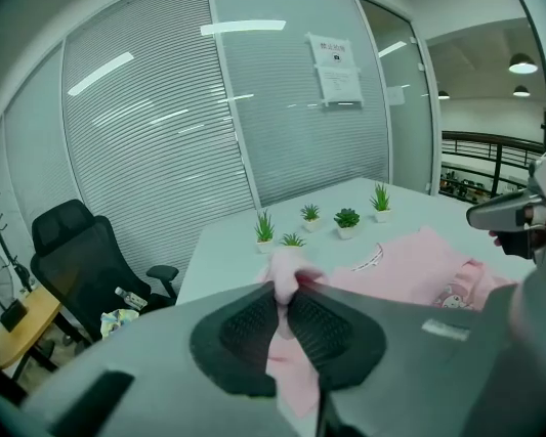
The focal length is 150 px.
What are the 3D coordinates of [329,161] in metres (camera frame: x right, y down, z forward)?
(0.356, -0.361, 0.900)

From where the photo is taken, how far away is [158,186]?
71.6 centimetres

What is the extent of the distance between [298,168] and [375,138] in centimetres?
66.1

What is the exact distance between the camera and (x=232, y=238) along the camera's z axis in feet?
1.98

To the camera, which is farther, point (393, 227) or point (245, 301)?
point (393, 227)

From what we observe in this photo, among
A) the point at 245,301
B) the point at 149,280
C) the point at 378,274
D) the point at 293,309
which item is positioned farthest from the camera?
the point at 149,280

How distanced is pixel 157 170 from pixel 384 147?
1.53m

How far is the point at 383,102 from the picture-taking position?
814 millimetres

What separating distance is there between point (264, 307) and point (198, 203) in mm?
836

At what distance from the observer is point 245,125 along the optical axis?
71.7 centimetres

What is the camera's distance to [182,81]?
1.779 feet

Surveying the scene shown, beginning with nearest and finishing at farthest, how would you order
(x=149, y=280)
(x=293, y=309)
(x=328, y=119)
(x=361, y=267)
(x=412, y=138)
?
(x=293, y=309), (x=361, y=267), (x=328, y=119), (x=149, y=280), (x=412, y=138)

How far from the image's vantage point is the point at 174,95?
56.3 centimetres

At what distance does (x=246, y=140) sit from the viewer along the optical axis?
2.458 ft

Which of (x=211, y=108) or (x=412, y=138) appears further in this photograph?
(x=412, y=138)

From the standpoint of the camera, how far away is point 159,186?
718 mm

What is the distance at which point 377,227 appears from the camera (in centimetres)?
43.7

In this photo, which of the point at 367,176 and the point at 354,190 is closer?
the point at 354,190

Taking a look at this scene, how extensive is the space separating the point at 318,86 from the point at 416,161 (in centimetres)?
133.9

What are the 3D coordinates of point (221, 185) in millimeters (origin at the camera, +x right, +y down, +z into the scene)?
(-278, -175, 802)

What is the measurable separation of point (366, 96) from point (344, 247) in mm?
1080

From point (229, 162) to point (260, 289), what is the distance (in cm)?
78.5

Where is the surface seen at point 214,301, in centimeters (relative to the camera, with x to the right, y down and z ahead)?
(-3.2, 4.6, 7.8)
